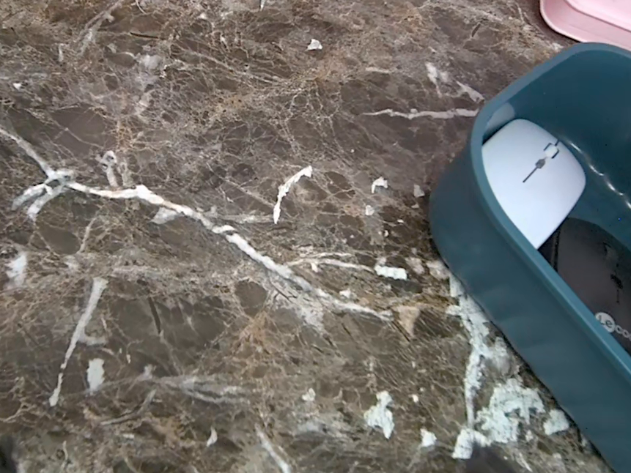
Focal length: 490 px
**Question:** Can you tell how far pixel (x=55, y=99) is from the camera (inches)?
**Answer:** About 9.9 in from the camera.

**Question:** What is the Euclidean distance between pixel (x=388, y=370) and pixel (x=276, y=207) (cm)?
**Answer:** approx 9.6 cm

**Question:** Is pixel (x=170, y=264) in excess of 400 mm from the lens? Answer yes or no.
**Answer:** No

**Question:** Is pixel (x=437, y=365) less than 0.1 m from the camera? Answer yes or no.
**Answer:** No

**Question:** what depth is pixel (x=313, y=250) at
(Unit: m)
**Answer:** Maybe 0.269 m.

